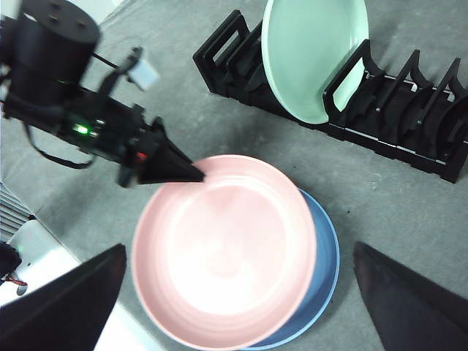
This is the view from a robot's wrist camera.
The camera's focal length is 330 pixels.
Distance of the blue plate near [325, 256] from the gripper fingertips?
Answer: Around 270 millimetres to the blue plate near [325, 256].
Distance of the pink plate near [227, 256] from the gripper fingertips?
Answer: Around 251 millimetres to the pink plate near [227, 256].
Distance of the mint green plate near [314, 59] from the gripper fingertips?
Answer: Around 381 millimetres to the mint green plate near [314, 59].
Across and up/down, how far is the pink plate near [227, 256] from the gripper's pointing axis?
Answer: The in-plane displacement from the gripper axis to the pink plate near [227, 256] amounts to 14 millimetres left and 145 millimetres down.
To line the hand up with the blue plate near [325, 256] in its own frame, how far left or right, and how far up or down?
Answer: To line the gripper up with the blue plate near [325, 256] in its own frame, it should move 95 millimetres right and 146 millimetres down.
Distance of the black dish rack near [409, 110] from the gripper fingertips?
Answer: Around 385 millimetres to the black dish rack near [409, 110].
